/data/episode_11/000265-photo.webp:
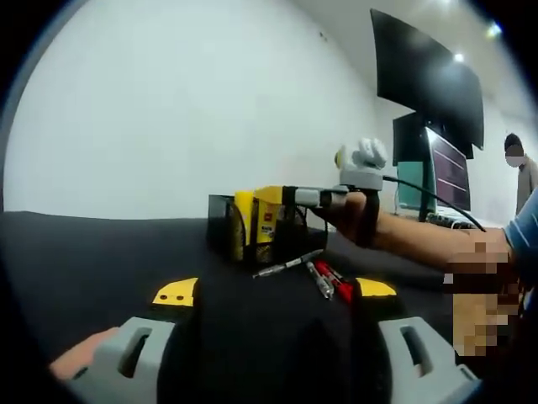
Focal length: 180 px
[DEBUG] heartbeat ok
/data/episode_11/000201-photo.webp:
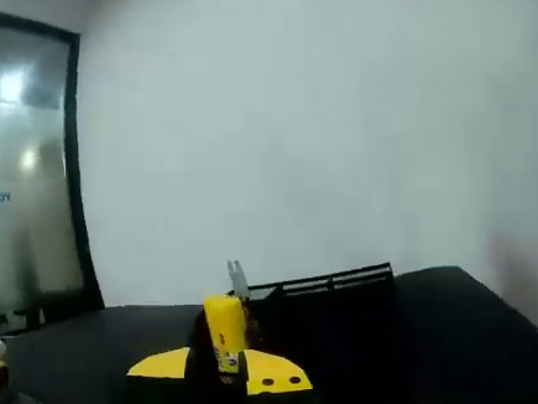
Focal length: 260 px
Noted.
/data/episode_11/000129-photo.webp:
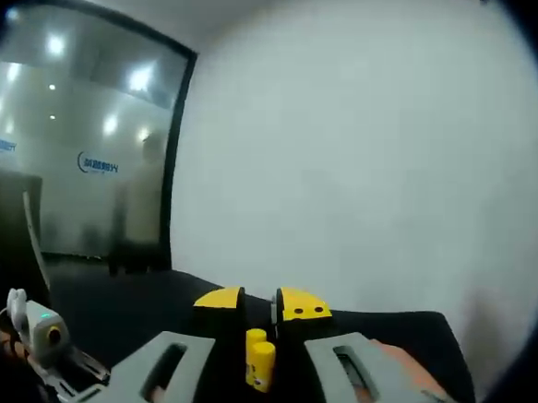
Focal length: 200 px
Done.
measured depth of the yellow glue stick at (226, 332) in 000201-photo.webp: 230 mm
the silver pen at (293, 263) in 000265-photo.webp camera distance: 276 mm
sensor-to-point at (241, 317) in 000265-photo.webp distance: 138 mm
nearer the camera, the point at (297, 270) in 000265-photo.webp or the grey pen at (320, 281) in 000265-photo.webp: the grey pen at (320, 281) in 000265-photo.webp
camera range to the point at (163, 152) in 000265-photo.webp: 460 mm
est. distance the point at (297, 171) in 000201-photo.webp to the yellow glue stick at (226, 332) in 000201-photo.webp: 438 mm
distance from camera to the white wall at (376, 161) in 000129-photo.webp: 480 mm
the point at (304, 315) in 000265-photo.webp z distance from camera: 147 mm
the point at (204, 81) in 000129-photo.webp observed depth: 989 mm
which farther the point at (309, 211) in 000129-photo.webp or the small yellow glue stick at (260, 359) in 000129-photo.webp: the point at (309, 211) in 000129-photo.webp
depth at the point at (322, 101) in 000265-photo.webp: 955 mm
